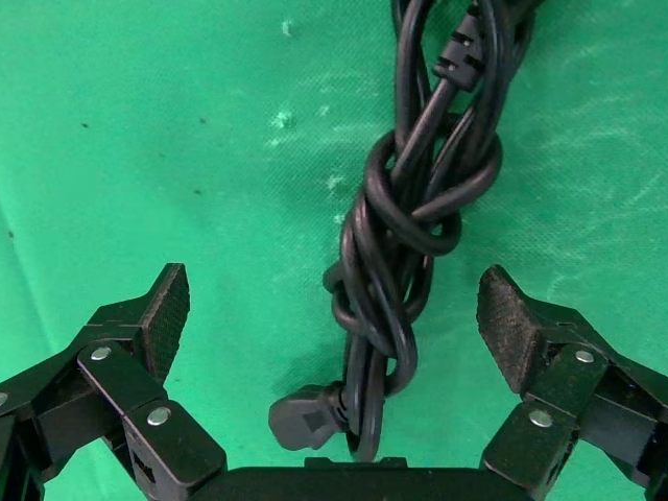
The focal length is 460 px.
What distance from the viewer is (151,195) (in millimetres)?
183

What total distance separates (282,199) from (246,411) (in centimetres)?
10.9

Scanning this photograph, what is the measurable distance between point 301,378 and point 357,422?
0.151ft

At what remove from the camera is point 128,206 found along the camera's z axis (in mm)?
187

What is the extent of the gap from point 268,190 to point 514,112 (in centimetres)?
8.9

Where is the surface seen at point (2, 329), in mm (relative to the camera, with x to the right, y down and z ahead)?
(-175, 42, 227)

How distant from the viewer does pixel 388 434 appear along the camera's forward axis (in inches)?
8.13

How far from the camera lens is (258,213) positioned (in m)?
0.18

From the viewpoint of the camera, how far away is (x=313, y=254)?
0.592 feet

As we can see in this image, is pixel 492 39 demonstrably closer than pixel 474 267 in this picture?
Yes

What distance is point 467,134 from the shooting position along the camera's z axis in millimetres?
132

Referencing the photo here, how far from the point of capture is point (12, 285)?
21.5cm

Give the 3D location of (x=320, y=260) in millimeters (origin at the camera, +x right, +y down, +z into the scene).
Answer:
(-5, 4, 181)

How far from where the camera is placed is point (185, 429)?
0.272 ft

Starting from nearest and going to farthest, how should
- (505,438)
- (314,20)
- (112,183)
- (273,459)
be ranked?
(505,438) → (314,20) → (112,183) → (273,459)

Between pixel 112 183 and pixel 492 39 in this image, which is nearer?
pixel 492 39

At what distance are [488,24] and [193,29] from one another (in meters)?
0.10

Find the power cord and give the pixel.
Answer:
(410, 219)
